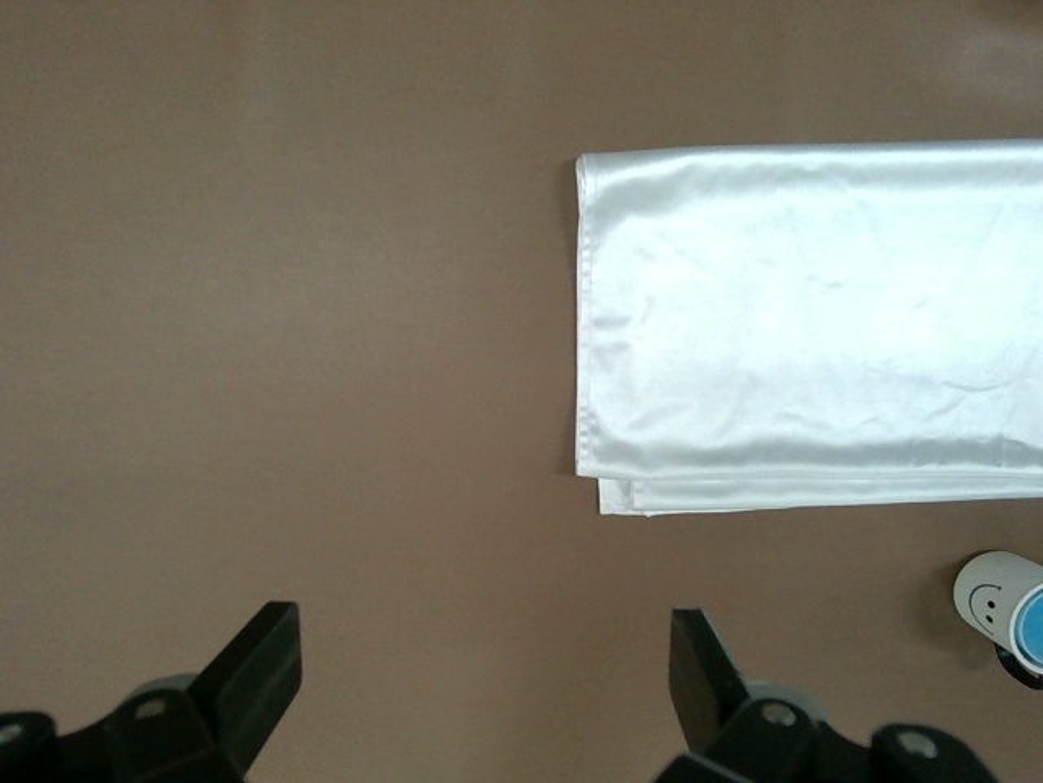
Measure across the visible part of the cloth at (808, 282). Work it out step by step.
Real size ~ 35.1 cm
Edges: (805, 147), (814, 505)
Size in pixels = sqrt((814 - 805)**2 + (505 - 147)**2) = 358 px
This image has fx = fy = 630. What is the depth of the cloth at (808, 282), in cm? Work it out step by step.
Distance from the camera = focal length * real size / size in pixels = 630 * 35.1 / 358 = 61.8 cm
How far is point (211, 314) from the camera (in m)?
0.621
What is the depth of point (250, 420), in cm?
63.3
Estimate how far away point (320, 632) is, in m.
0.660
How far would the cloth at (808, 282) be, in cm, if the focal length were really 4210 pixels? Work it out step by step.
Distance from the camera = focal length * real size / size in pixels = 4210 * 35.1 / 358 = 412.8 cm
